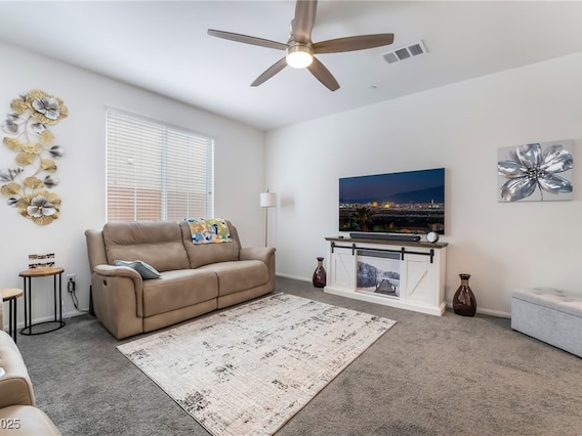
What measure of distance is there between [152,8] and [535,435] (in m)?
3.79

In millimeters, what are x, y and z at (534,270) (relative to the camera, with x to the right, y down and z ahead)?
(2651, 574, 2969)

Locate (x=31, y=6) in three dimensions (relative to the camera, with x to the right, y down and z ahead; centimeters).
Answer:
(-212, -172, 220)

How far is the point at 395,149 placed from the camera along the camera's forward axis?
154 inches

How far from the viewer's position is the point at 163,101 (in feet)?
12.8

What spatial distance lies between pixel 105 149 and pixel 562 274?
17.5ft

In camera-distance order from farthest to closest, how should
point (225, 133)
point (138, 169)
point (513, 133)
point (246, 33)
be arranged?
point (225, 133)
point (138, 169)
point (513, 133)
point (246, 33)

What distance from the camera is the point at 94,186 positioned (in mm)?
3255

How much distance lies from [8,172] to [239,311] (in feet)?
8.96

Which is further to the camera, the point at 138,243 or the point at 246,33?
the point at 138,243

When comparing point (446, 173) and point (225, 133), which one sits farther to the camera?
point (225, 133)

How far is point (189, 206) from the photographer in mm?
4301

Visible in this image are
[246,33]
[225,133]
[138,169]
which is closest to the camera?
[246,33]

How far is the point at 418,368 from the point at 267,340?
1.24 m

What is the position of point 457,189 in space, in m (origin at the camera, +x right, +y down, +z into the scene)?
(2.09, -0.36, 3.42)

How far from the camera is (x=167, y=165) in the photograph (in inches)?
158

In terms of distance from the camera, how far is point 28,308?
278 centimetres

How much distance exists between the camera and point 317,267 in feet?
15.1

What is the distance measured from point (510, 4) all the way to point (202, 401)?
11.9ft

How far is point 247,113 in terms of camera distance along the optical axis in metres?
4.47

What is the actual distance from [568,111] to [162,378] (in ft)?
14.6

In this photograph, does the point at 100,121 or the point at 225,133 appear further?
the point at 225,133

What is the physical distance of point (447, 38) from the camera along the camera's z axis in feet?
8.31
